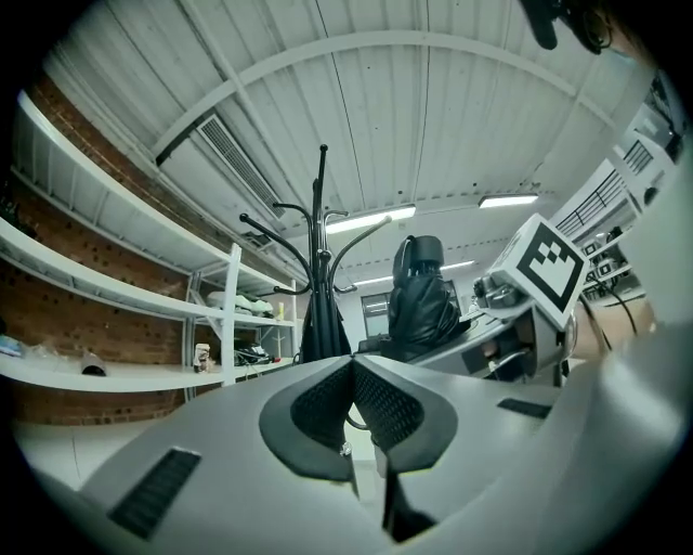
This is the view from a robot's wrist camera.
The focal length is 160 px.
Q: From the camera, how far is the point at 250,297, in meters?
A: The point at 250,297 sits about 2.00 m away.
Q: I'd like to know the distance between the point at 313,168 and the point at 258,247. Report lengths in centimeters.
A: That's roughly 133 cm.
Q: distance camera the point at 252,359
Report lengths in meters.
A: The depth is 1.21 m.
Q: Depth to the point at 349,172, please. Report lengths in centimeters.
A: The point at 349,172 sits about 166 cm away.
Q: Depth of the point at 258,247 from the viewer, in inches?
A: About 85 in from the camera.
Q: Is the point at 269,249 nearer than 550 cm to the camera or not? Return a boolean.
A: True
